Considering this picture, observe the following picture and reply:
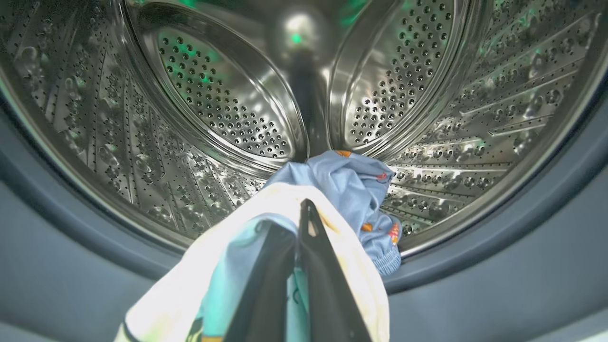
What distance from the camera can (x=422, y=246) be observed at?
0.572ft

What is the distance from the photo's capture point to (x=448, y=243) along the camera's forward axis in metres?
0.165

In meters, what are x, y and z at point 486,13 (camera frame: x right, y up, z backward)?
(0.241, 0.198, -0.285)

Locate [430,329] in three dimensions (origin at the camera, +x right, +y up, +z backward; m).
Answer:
(0.081, -0.104, -0.140)

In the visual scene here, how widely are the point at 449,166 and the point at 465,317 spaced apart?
228 millimetres

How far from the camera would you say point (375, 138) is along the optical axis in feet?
1.381

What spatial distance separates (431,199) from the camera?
31.4cm

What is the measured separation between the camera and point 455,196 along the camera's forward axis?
0.288 m

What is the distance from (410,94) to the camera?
375 millimetres

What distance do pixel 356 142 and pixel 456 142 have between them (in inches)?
6.25

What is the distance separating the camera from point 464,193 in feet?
0.915

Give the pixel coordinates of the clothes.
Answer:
(228, 266)

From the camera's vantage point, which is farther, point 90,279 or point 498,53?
point 498,53

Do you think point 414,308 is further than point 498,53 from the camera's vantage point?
No

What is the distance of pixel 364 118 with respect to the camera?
1.323ft

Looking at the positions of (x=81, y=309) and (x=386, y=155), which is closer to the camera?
(x=81, y=309)

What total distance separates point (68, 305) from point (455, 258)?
22.7cm

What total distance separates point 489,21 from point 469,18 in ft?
0.090
